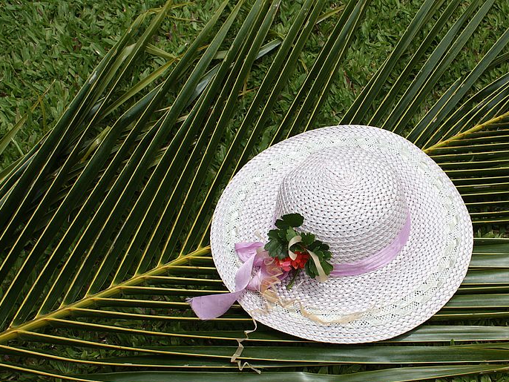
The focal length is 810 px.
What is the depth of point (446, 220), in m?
1.258
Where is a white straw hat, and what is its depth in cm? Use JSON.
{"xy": [354, 228], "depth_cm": 114.4}
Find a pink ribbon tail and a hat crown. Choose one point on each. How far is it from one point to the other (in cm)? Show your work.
Pink ribbon tail: pixel (225, 299), depth ≈ 121.2 cm
Hat crown: pixel (346, 201), depth ≈ 113.4 cm
Gap across the image ≈ 22.9 cm
Depth gap = 121.2 - 113.4 = 7.8 cm
Distance = √(gap across the image² + depth gap²) = √(22.9² + 7.8²) = 24.2 cm
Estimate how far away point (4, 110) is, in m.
1.452
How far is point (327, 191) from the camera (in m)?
1.133
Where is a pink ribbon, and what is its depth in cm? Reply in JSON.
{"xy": [263, 274], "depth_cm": 121.0}
